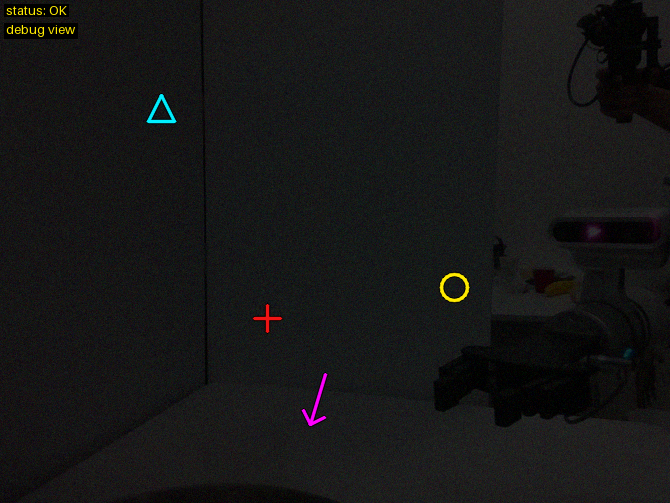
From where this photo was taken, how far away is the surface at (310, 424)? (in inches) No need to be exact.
30 inches.

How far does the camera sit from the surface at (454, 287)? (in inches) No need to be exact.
33 inches.

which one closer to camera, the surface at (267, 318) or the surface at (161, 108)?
The surface at (161, 108).

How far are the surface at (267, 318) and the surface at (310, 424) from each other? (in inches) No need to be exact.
8 inches.

